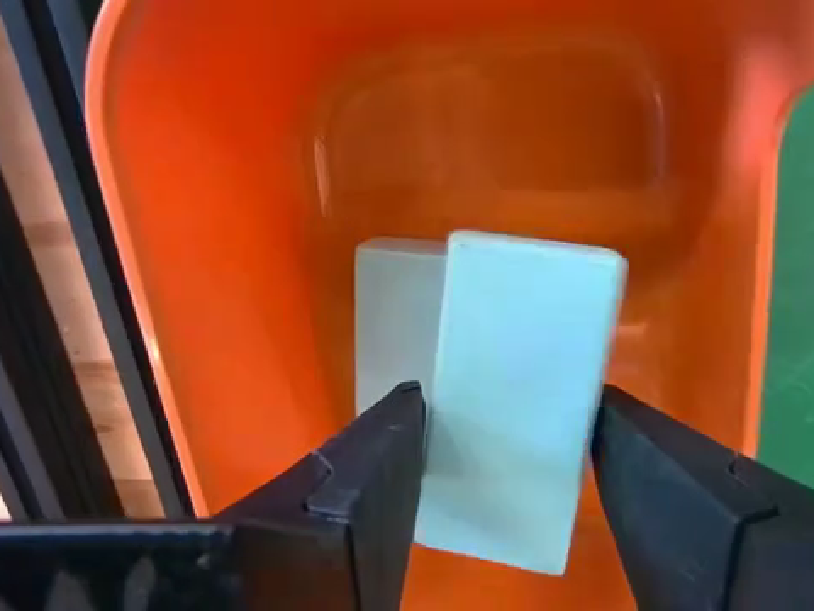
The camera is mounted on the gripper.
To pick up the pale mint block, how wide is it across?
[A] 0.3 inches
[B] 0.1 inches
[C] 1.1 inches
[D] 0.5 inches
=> [C] 1.1 inches
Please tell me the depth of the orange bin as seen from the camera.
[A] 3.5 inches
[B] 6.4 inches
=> [A] 3.5 inches
